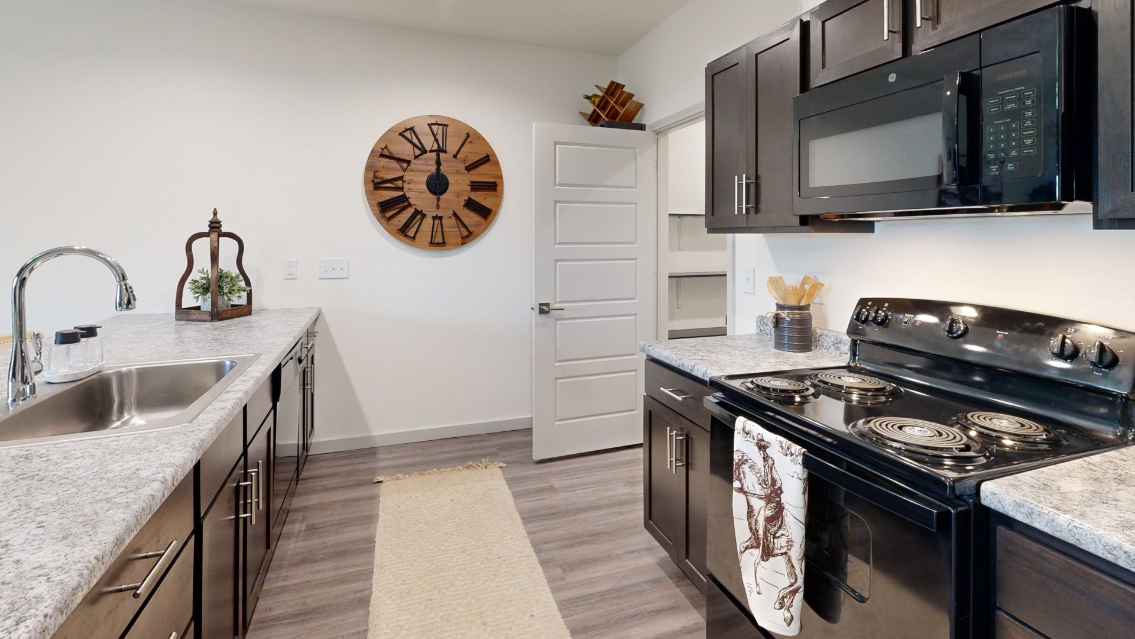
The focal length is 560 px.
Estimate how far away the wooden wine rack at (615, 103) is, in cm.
347.3
